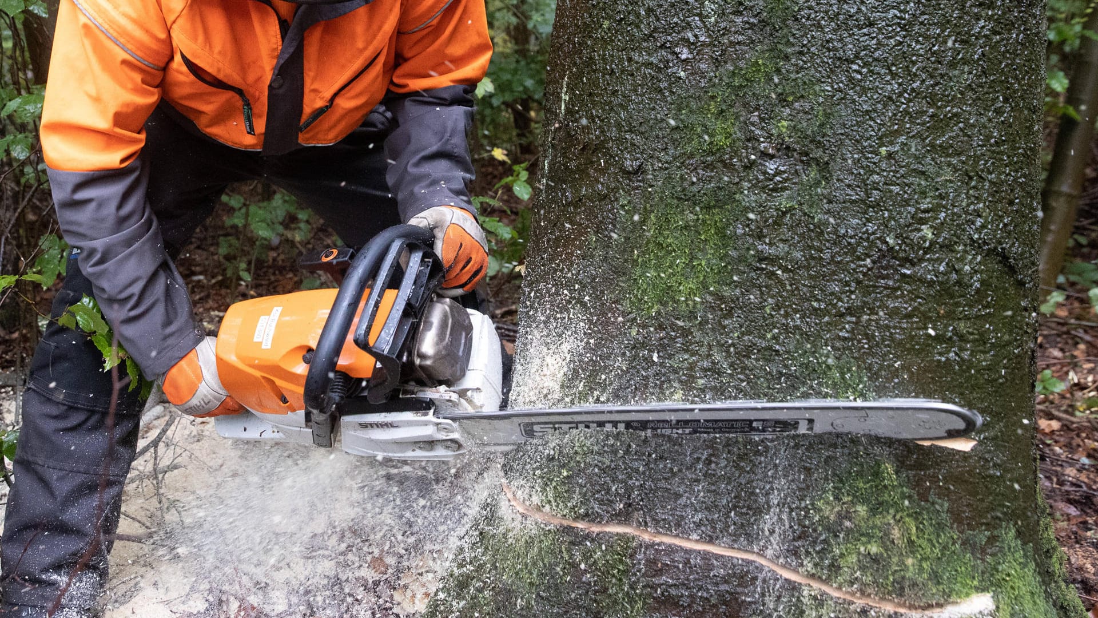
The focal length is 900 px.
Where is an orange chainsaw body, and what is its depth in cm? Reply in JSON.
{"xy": [283, 348], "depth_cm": 113.0}
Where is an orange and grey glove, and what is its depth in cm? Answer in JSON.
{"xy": [456, 246], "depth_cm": 127.9}
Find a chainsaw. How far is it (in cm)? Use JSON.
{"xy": [452, 374], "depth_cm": 114.4}
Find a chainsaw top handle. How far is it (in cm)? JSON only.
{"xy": [394, 331], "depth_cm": 107.1}
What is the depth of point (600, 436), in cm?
102.6
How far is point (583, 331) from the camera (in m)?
1.061
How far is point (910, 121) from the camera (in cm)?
91.2
